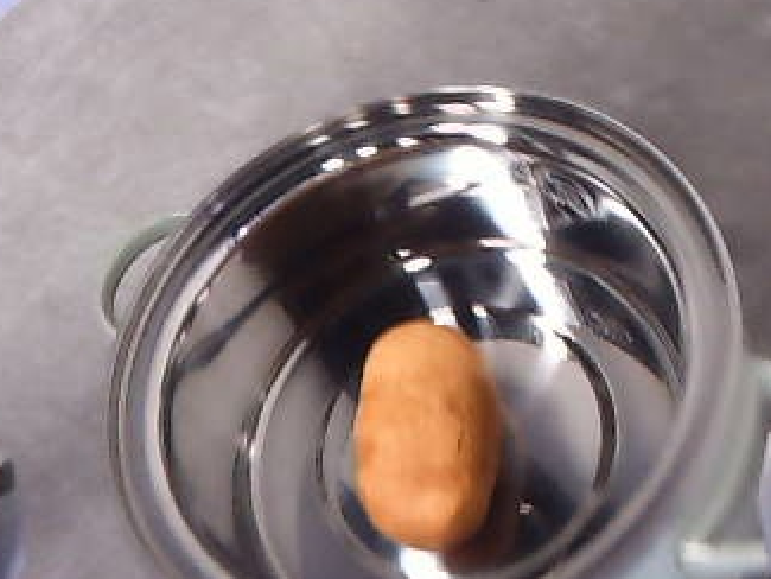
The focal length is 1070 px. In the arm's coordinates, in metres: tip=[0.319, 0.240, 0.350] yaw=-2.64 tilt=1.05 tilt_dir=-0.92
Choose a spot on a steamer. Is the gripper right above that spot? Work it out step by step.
Steamer: pixel (134, 406)
Spot straight below the gripper: below the image
Error right in the image ≈ -0.154 m
Error up in the image ≈ 0.153 m
Image right, in the arm's axes = (cos(yaw), sin(yaw)) = (cos(-2.64), sin(-2.64)) = (-0.877, -0.481)
Image up, in the arm's axes = (-sin(yaw), cos(yaw)) = (0.481, -0.877)
Move = error right × image right + error up × image up = -0.154 × (-0.877, -0.481) + 0.153 × (0.481, -0.877) = (0.209, -0.060) m
Goal = tip + move = (0.319, 0.240) + (0.209, -0.060) = (0.528, 0.180) m
Distance to move = √(0.209² + (-0.060)²) = 0.217 m
Lined up (within 0.02 m)? 0.217 ≥ 0.02, so no
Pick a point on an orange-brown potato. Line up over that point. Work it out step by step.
Orange-brown potato: pixel (428, 433)
Spot straight below the gripper: below the image
Error right in the image ≈ -0.044 m
Error up in the image ≈ 0.140 m
Image right, in the arm's axes = (cos(yaw), sin(yaw)) = (cos(-2.64), sin(-2.64)) = (-0.877, -0.481)
Image up, in the arm's axes = (-sin(yaw), cos(yaw)) = (0.481, -0.877)
Move = error right × image right + error up × image up = -0.044 × (-0.877, -0.481) + 0.140 × (0.481, -0.877) = (0.106, -0.102) m
Goal = tip + move = (0.319, 0.240) + (0.106, -0.102) = (0.425, 0.138) m
Distance to move = √(0.106² + (-0.102)²) = 0.147 m
Lined up to begin with (within 0.02 m)? 0.147 ≥ 0.02, so no
